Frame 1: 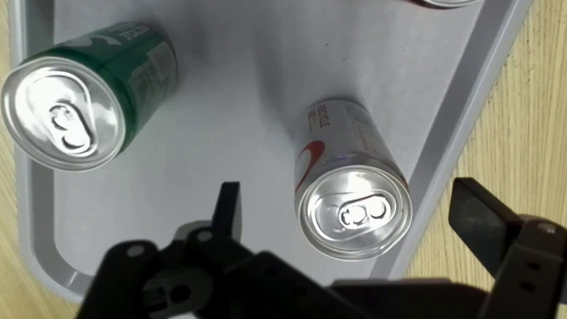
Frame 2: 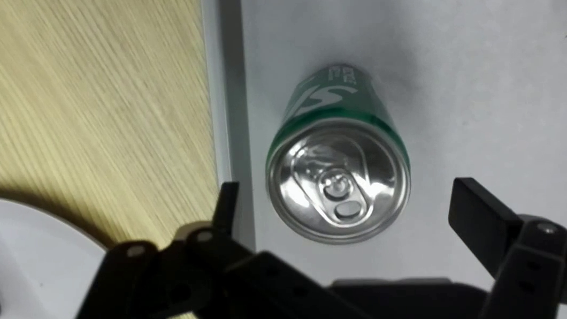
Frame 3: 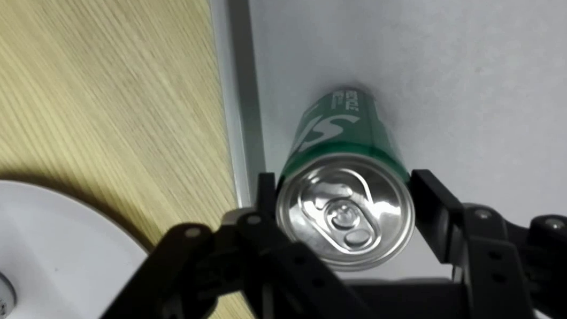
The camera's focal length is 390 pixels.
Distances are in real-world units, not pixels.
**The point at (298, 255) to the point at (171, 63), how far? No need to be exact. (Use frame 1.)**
7 in

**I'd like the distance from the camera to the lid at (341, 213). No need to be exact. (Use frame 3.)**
6 in

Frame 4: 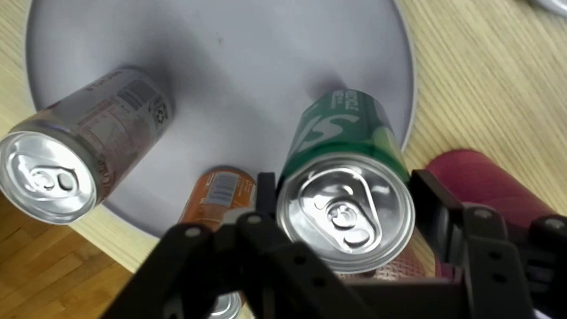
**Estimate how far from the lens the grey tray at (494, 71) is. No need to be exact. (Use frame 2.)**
9 in

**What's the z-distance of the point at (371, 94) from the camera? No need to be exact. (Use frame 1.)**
11 in

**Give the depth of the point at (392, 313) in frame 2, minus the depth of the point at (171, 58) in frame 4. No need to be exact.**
-7 in

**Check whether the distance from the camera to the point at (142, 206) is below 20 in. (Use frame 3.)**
yes

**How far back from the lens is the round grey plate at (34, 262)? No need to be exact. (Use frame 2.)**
13 in

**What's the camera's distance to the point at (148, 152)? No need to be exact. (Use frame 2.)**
11 in

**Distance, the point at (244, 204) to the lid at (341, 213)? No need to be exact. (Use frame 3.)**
5 in

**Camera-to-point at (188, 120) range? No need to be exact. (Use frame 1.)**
11 in

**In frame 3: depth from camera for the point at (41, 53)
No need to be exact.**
11 in

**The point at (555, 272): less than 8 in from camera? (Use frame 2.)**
yes

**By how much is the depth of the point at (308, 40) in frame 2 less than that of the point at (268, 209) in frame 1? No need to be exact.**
3 in

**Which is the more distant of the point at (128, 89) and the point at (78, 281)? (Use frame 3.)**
the point at (78, 281)

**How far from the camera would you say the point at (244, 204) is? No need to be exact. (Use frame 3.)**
11 in

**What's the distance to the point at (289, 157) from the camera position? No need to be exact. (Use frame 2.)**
6 in

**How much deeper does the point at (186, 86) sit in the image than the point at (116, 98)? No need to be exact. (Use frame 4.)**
2 in

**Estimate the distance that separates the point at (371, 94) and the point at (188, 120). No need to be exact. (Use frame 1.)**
5 in

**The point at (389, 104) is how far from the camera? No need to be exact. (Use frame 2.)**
9 in

